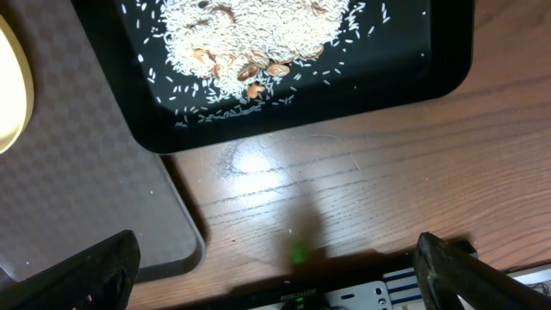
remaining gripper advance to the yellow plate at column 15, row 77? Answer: 18.2 cm
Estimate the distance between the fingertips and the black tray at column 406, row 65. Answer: 21.7 cm
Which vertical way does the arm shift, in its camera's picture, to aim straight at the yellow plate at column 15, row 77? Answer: up
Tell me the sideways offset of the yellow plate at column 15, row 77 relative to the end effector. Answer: left 23.3 cm
